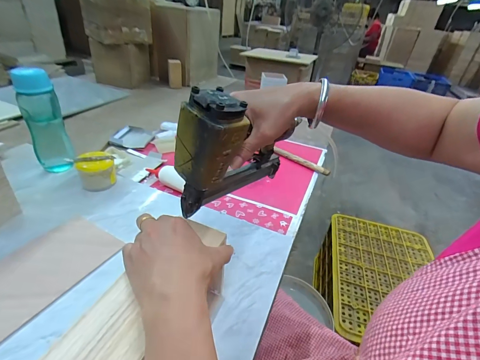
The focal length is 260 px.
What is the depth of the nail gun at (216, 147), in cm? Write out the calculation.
Opposite edges: (193, 86), (193, 214)
True size ≈ 17.2 cm
Size in pixels = 214 − 86 = 128 px
Distance from the camera = focal length × true size / size in pixels = 260 × 17.2 / 128 = 34.9 cm
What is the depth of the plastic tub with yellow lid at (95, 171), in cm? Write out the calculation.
Opposite edges: (75, 166), (115, 166)
True size ≈ 9.4 cm
Size in pixels = 115 − 75 = 40 px
Distance from the camera = focal length × true size / size in pixels = 260 × 9.4 / 40 = 61.1 cm
